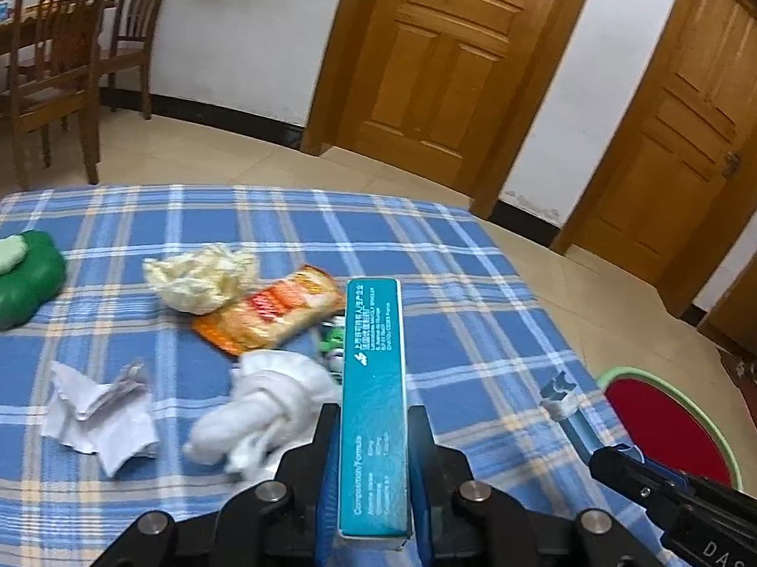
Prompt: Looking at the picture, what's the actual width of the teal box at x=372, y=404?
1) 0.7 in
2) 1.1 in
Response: 1)

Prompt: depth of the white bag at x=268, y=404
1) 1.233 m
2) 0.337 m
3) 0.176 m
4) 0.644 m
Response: 3)

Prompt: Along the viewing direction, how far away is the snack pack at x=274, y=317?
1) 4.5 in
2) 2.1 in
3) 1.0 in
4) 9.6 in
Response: 4)

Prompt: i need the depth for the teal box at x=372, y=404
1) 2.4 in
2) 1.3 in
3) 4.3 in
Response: 3)

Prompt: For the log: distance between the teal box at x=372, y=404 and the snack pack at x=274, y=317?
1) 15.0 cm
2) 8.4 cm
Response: 1)

